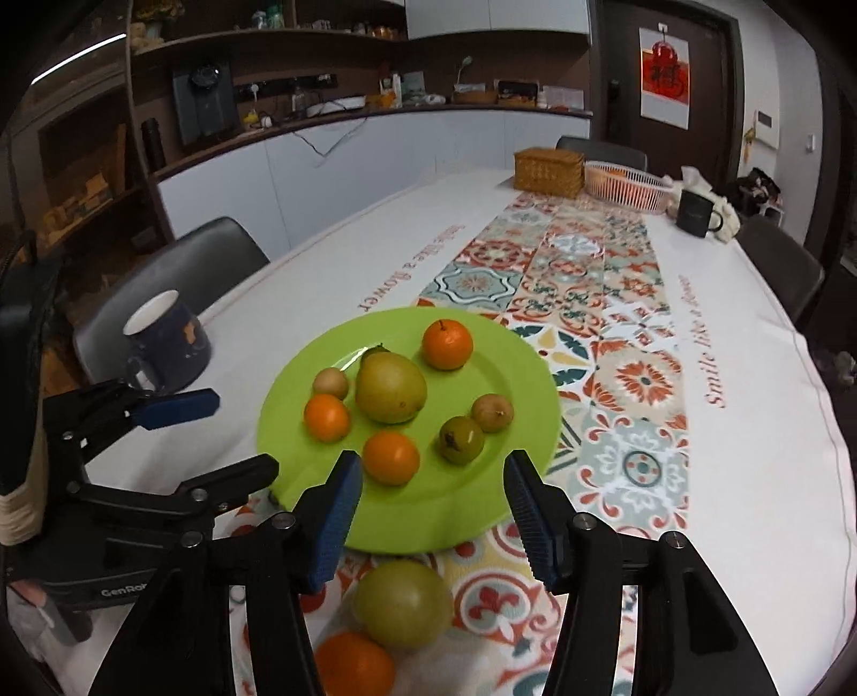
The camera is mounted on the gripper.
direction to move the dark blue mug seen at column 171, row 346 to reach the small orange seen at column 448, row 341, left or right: right
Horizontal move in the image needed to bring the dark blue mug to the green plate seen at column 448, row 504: right.
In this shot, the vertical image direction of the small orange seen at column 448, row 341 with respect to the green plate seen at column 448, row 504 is up.
